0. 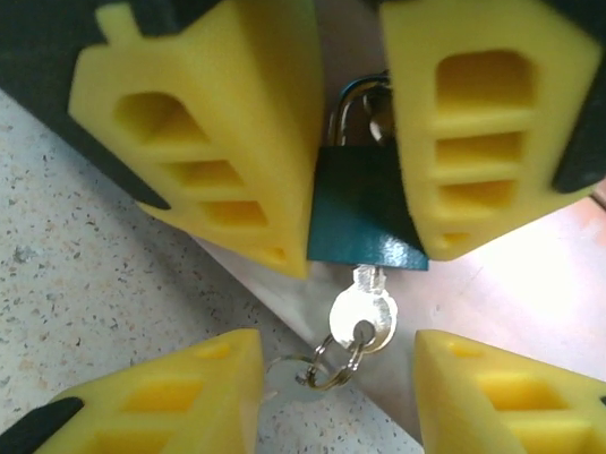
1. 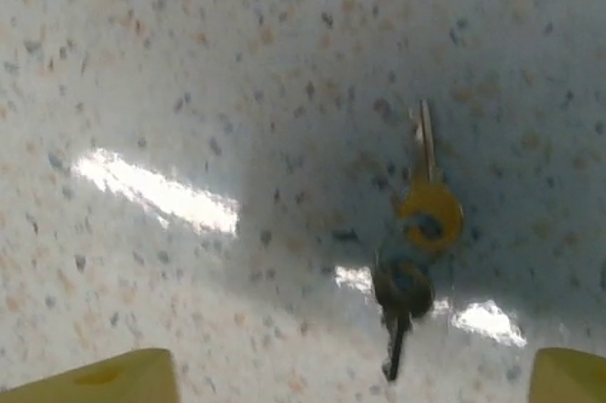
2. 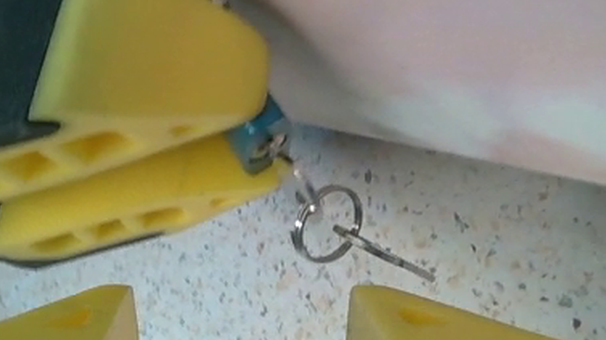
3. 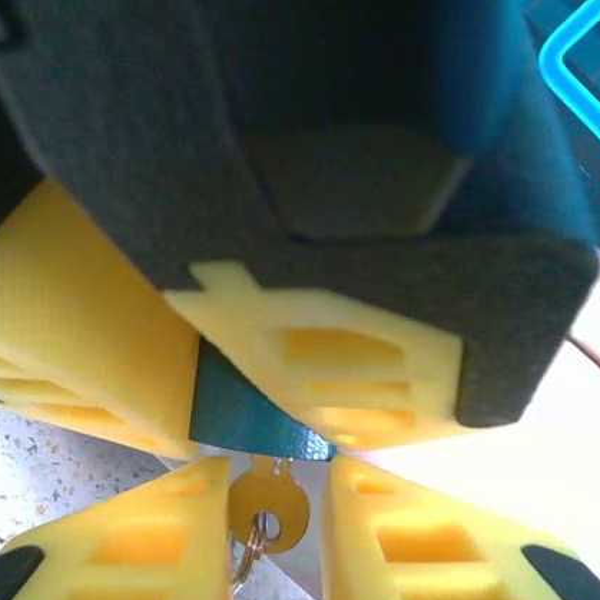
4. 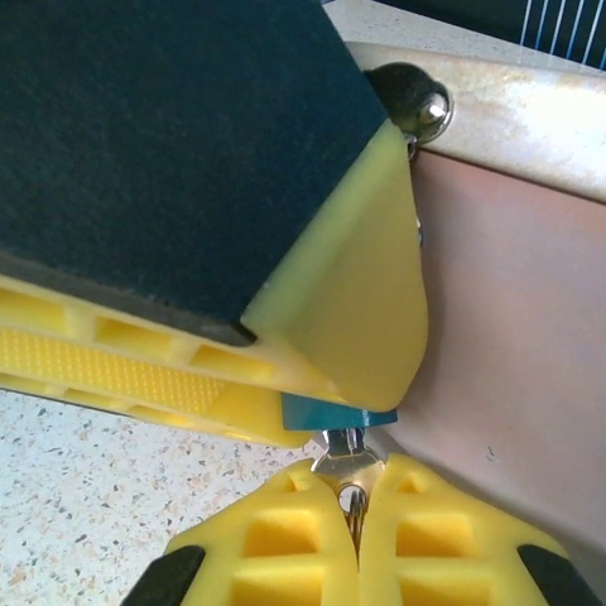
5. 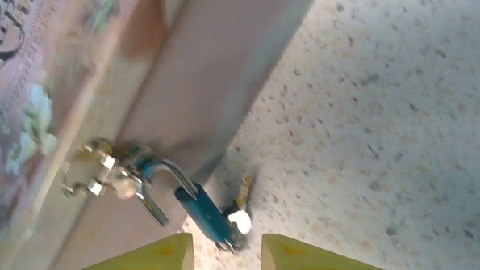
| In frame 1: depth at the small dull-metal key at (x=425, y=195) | 4.5 inches |
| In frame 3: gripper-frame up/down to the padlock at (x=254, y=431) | up: 0.8 inches |
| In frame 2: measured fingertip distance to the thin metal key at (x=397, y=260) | 4.4 inches |
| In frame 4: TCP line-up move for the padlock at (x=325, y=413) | left: 0.2 inches, up: 0.8 inches |
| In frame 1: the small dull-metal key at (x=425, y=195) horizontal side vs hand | right |
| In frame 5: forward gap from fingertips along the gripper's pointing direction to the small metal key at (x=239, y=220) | 2.0 inches |
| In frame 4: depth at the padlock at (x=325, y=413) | 3.3 inches |
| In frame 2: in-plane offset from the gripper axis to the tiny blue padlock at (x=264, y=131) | right: 0.2 inches, up: 0.6 inches |
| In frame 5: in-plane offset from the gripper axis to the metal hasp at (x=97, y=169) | left: 1.8 inches, up: 0.5 inches |
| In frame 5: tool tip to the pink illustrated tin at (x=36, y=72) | 3.7 inches |
